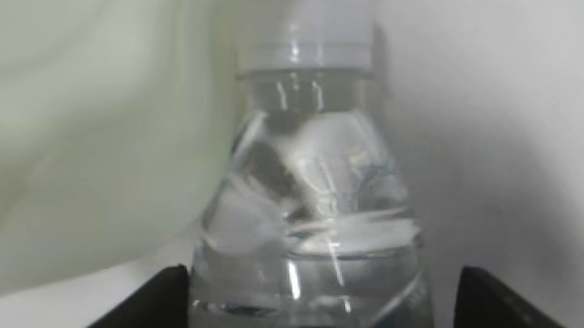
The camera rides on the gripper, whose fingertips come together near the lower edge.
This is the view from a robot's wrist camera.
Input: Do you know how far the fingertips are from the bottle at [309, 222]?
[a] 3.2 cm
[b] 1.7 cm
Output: [a] 3.2 cm
